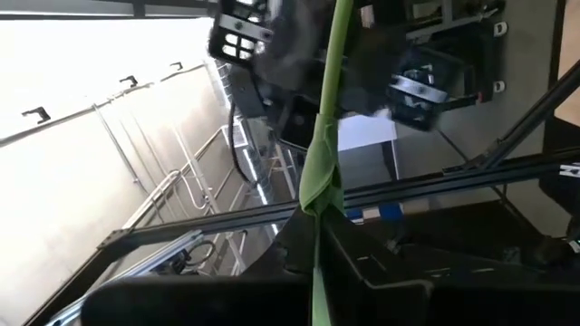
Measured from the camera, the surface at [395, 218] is 10.2 feet away.
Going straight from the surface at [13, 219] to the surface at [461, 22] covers 10.9 feet.
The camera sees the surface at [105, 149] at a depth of 7.8 feet.
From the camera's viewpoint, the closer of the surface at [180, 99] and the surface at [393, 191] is the surface at [393, 191].
